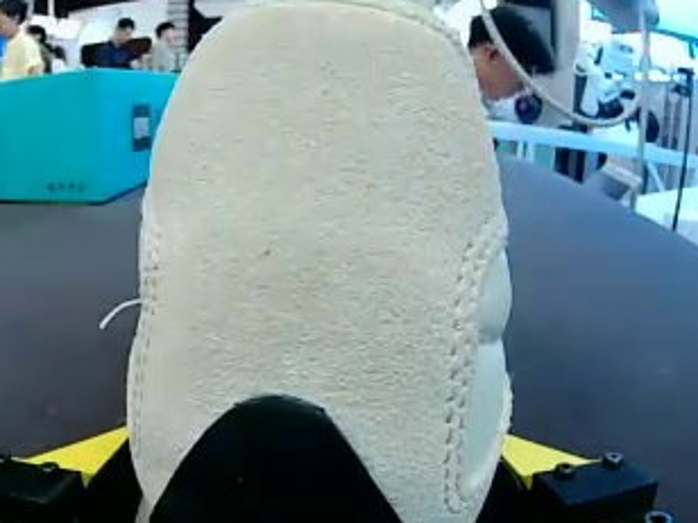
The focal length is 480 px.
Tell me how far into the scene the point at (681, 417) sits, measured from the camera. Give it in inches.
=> 6.4 in
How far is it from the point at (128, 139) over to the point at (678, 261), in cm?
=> 58.4 cm
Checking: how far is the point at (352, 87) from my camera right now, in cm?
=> 7.3 cm
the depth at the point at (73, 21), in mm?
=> 5771 mm
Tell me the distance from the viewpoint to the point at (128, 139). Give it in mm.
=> 482 mm
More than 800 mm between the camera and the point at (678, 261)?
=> nope
